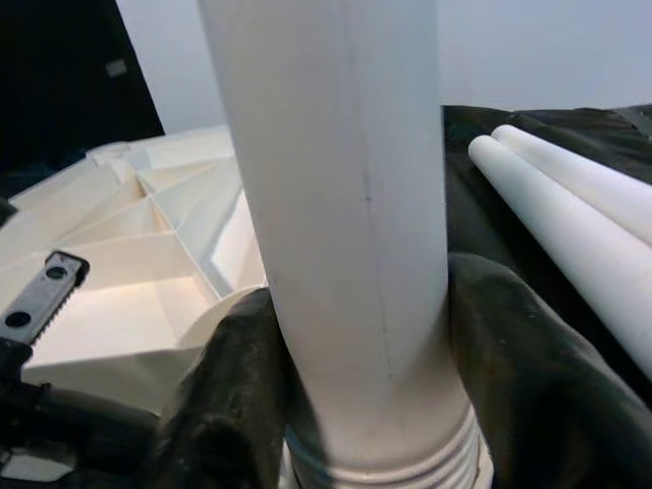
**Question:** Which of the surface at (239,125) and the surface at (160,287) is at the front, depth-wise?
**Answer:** surface at (239,125)

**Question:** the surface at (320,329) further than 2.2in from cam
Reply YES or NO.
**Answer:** YES

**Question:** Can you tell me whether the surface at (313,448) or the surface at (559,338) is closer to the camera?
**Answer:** surface at (559,338)

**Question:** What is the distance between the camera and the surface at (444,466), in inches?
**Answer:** 3.2

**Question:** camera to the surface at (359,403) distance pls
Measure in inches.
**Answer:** 2.9

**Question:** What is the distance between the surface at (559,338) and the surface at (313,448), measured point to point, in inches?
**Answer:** 2.0

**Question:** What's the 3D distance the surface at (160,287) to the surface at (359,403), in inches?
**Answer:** 9.0

